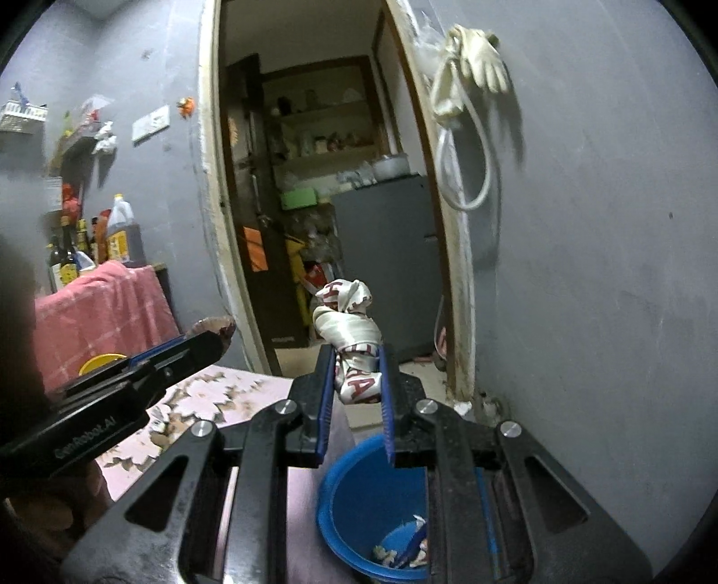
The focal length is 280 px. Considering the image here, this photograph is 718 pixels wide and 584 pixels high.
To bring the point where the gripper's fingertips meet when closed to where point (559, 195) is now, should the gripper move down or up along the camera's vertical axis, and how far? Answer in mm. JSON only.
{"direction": "up", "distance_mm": 230}

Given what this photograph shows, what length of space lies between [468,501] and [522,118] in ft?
2.392

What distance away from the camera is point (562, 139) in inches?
14.92

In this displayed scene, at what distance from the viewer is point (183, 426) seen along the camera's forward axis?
33.5 cm

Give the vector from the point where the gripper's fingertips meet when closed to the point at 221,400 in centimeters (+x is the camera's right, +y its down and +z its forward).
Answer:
(-21.6, 14.8, 25.4)

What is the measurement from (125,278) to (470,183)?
1.016m

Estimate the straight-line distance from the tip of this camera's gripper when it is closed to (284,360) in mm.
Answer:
1596

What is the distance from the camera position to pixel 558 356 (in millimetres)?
533

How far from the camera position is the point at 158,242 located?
74.4 cm

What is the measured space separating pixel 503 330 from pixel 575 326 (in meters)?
0.360

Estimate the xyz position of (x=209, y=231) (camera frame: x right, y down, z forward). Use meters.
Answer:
(-0.448, -0.170, 0.760)

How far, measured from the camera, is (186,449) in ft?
0.176

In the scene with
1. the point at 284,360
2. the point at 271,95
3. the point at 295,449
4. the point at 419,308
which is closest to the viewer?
the point at 295,449

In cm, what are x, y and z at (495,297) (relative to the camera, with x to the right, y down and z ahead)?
(47.2, 3.7, 83.5)

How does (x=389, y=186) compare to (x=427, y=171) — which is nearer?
(x=427, y=171)

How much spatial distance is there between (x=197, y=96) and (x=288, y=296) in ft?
4.080

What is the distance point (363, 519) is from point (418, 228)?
3.561ft

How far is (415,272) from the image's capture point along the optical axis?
1207 millimetres

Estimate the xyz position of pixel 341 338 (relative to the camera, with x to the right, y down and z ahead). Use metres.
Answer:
(-0.005, 0.022, 0.116)

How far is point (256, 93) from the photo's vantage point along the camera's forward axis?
4.515 feet

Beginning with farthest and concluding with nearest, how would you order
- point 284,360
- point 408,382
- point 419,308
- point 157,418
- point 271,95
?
point 271,95, point 284,360, point 419,308, point 157,418, point 408,382

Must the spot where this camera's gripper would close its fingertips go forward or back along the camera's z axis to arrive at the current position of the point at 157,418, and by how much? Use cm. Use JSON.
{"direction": "forward", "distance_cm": 19.2}

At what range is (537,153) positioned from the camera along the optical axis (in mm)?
474

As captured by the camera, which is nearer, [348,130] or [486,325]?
[486,325]

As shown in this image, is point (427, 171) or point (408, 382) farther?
point (427, 171)

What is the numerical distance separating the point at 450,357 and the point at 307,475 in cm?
83.9

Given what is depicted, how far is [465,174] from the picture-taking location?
73.9 cm
